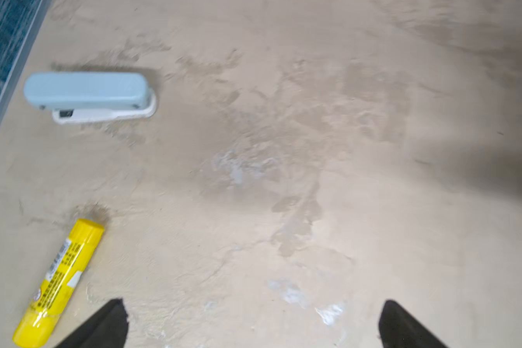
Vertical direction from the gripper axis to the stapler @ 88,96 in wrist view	Up.
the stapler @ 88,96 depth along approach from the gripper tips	182 millimetres.
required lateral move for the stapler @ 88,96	Left.
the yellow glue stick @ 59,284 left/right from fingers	166 millimetres to the left.
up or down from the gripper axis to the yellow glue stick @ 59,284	Down.
